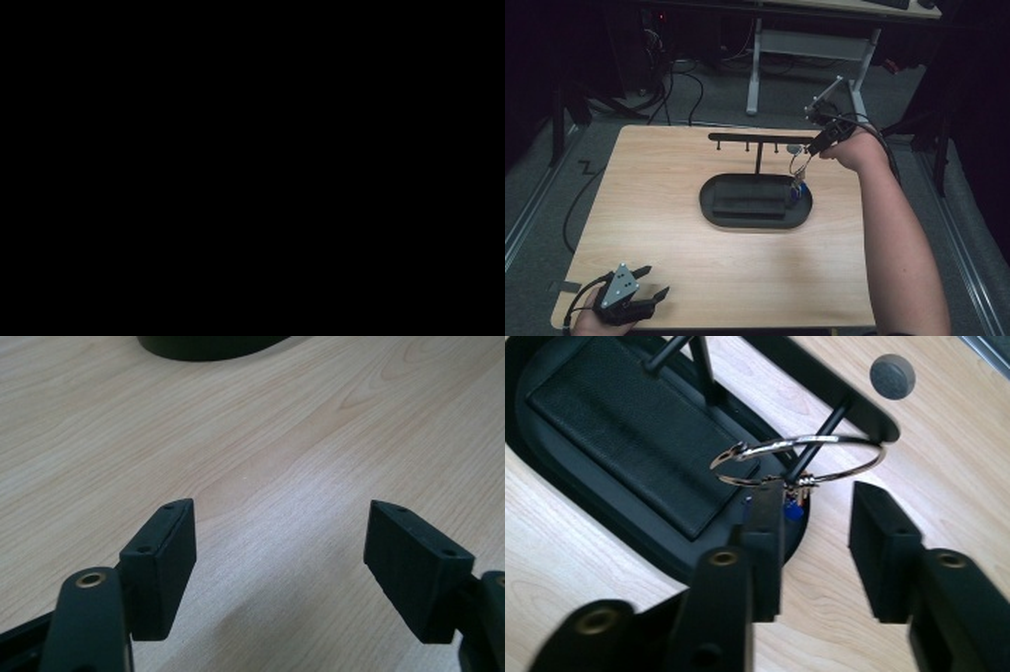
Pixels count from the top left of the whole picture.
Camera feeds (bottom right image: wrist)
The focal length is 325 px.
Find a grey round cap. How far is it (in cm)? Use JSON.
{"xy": [891, 376], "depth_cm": 33.2}
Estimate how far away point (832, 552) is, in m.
0.315
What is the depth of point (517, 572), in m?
0.279
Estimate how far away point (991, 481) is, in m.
0.340
